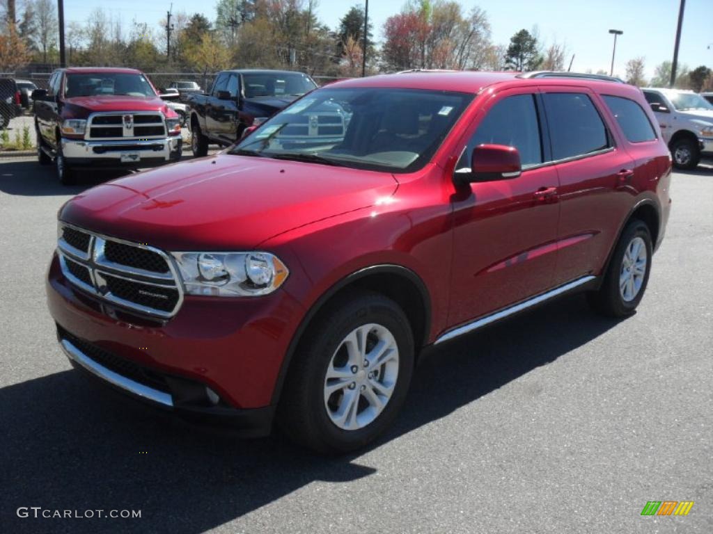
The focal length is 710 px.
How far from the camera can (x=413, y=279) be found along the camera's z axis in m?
3.58

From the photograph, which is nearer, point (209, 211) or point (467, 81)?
point (209, 211)

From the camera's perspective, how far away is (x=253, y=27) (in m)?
66.2

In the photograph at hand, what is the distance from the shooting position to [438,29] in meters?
76.0

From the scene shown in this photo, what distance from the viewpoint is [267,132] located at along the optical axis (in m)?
4.83

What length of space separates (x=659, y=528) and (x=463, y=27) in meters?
78.9

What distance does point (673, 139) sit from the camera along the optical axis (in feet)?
59.9

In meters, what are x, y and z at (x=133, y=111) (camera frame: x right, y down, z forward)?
(-3.70, -2.58, 11.79)

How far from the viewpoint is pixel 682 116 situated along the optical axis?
1783 cm

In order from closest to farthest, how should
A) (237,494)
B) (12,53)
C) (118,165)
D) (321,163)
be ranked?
(237,494), (321,163), (118,165), (12,53)

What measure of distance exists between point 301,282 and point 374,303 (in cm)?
49

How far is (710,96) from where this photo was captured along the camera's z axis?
22312mm

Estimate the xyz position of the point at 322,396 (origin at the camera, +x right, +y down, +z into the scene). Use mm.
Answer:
(-155, 594, 3254)

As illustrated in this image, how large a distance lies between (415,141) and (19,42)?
161 ft

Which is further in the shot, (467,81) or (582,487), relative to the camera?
(467,81)

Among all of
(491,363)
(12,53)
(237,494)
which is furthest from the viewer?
(12,53)

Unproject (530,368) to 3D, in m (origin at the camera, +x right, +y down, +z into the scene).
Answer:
(1.16, 0.67, 4.73)

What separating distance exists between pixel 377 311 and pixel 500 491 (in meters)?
1.00

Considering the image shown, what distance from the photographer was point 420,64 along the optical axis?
73500 mm

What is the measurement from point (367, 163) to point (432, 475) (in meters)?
1.72

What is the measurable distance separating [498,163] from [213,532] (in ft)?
7.45

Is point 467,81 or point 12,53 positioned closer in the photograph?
point 467,81

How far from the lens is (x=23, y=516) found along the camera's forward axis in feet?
9.51
